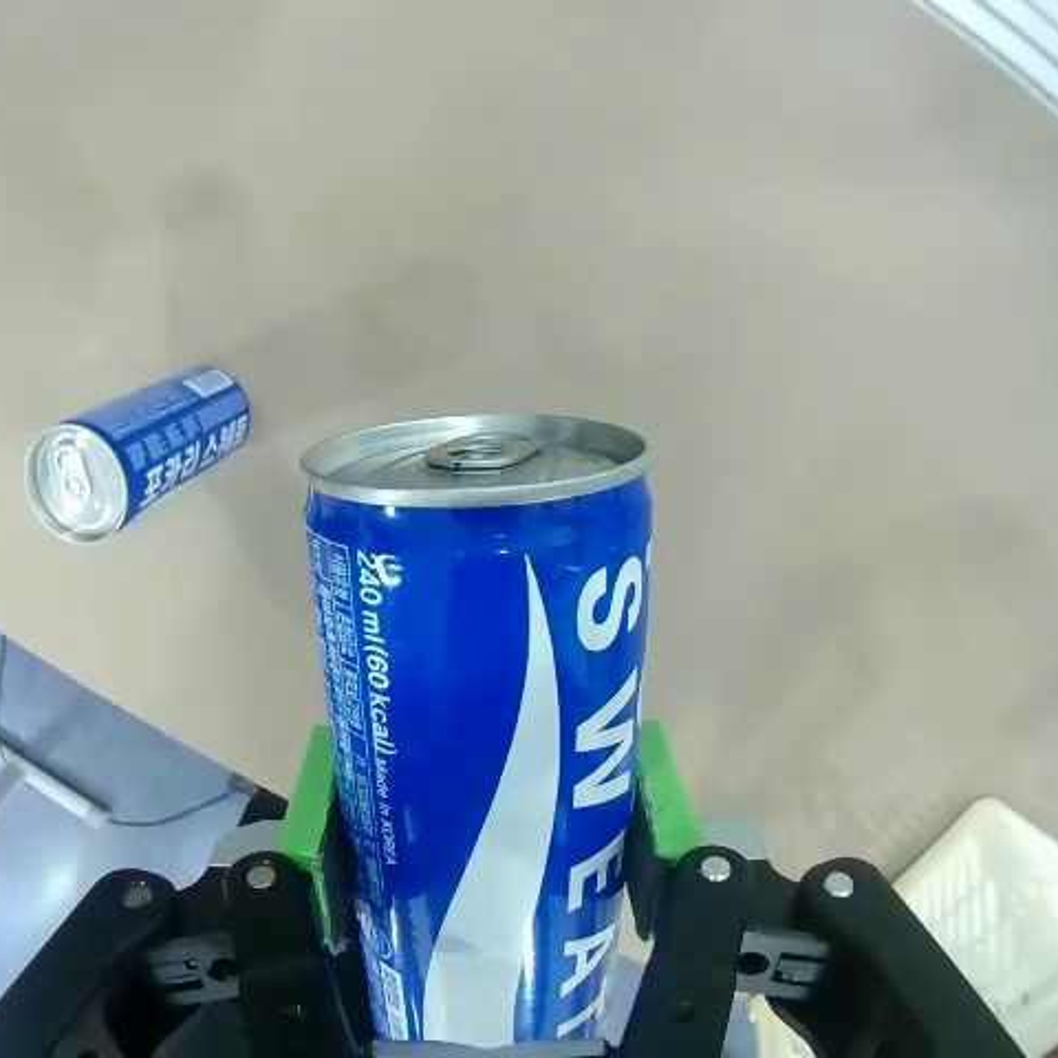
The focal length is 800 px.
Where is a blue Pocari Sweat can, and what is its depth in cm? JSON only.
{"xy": [481, 541], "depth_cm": 9.3}
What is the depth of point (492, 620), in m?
0.096
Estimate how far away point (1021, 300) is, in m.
0.314
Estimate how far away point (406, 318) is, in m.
0.383
